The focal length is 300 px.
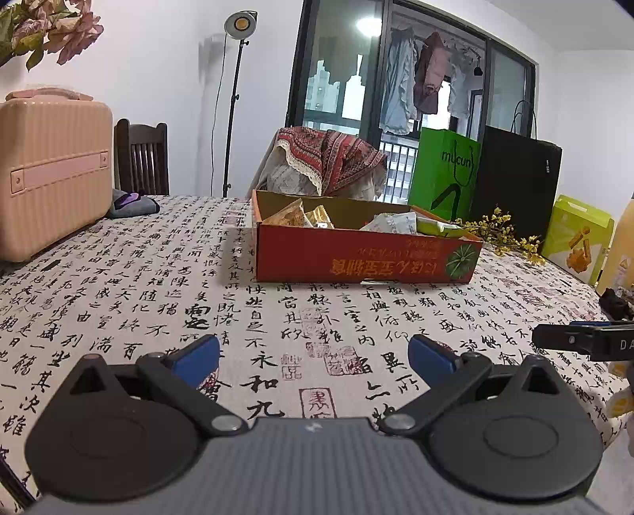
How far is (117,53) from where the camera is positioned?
56.3 cm

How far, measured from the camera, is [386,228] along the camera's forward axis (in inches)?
15.81

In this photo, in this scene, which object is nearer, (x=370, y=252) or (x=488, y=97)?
(x=370, y=252)

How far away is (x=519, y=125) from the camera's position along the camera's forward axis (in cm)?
217.2

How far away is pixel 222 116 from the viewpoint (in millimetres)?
1609

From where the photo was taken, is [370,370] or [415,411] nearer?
[415,411]

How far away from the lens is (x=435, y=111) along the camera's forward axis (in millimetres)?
3083

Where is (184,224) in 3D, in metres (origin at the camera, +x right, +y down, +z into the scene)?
(-0.241, -0.073, 0.509)

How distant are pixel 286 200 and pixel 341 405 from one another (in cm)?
40.9

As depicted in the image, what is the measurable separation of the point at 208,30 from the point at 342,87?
3.668ft

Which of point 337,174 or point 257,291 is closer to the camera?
point 257,291

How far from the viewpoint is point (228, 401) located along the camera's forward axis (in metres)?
0.175

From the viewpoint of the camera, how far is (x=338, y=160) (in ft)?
4.004

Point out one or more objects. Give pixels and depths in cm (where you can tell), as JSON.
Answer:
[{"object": "shallow red cardboard box", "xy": [356, 256], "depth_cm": 35.0}, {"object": "cloth-draped chair", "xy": [328, 165], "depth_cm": 122.8}, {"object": "yellow-green carton", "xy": [574, 237]}, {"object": "pink hard case", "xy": [48, 174]}]

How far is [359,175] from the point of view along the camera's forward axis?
1286mm

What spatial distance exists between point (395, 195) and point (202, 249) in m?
3.659

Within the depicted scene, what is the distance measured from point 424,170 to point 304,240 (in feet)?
1.793

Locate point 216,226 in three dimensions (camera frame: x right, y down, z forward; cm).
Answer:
(-17.8, -6.7, 51.6)
